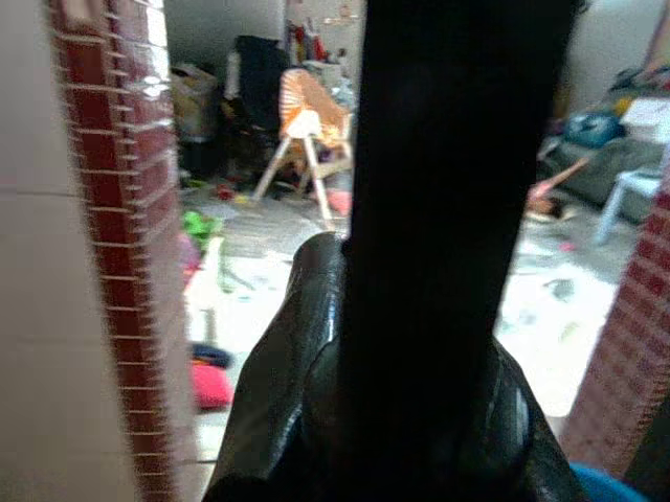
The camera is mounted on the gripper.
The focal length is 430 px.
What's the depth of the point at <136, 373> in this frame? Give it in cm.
64.4 cm

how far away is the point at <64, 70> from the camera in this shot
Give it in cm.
44.6 cm

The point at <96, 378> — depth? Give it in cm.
64.8 cm

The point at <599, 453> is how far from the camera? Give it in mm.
872 mm

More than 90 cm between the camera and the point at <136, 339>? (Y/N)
N

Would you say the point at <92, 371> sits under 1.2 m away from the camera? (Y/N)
Y

